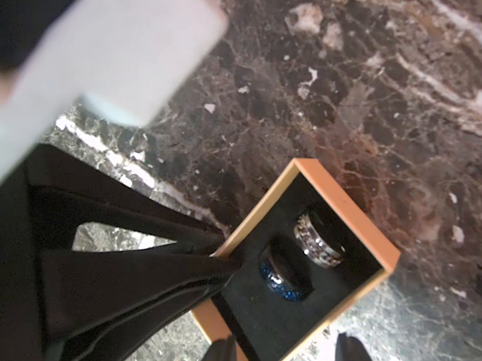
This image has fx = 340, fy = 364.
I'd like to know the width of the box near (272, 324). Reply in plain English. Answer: The true width of the box near (272, 324) is 5.2 centimetres.
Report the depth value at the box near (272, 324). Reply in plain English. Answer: The box near (272, 324) is at a depth of 15.0 centimetres.
